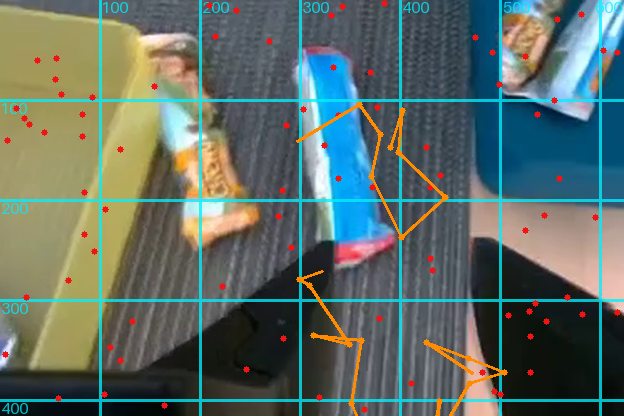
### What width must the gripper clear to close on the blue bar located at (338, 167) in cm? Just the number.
3.3

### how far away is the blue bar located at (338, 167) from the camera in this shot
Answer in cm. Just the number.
29.0

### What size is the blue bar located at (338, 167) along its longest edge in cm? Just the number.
12.9

